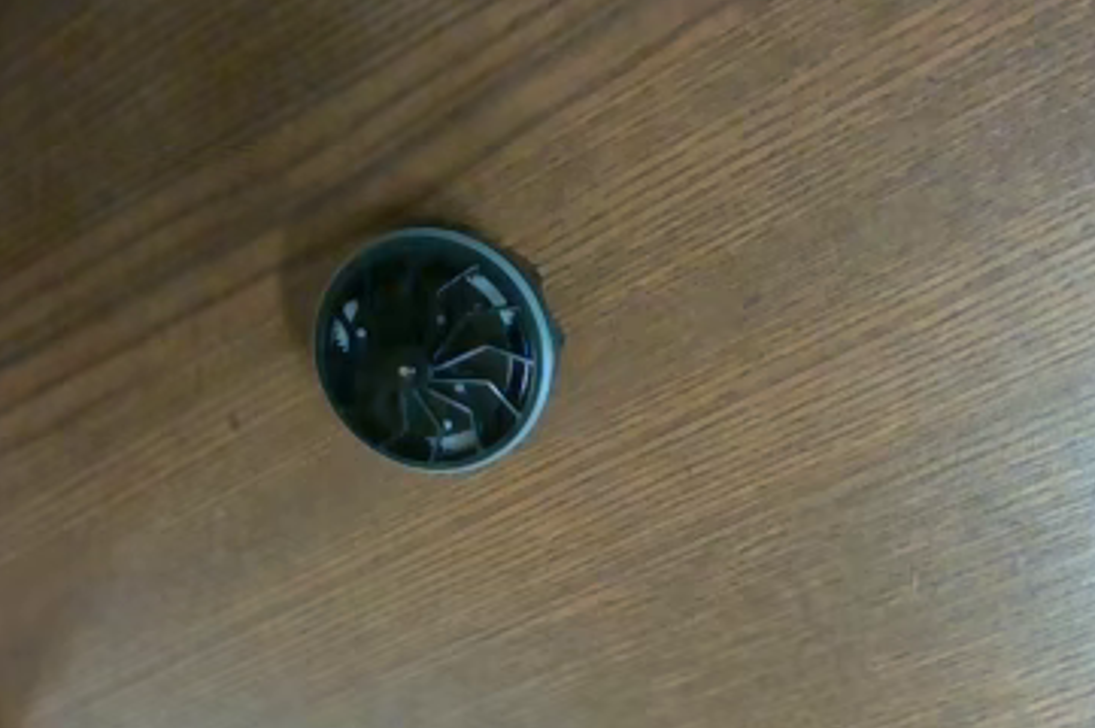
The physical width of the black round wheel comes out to 5 centimeters.
